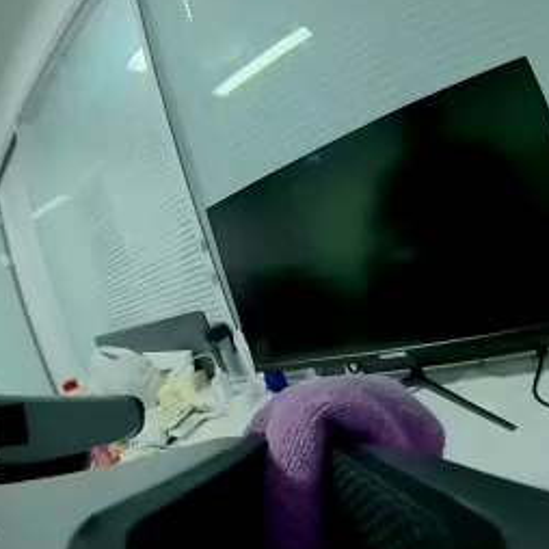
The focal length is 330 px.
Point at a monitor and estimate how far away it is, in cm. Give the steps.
Pixel: (403, 230)
Edge pixels: (361, 129), (444, 350)
Span in the image = sqrt((444 - 361)^2 + (350 - 129)^2) = 236 px
Actual span ≈ 35.8 cm
Distance = focal length * actual span / span in the image = 330 * 35.8 / 236 = 50.1 cm
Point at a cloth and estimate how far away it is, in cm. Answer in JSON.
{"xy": [303, 528], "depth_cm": 9.3}
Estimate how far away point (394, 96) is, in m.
0.582
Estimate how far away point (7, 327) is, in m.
1.877
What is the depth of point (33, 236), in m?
1.617
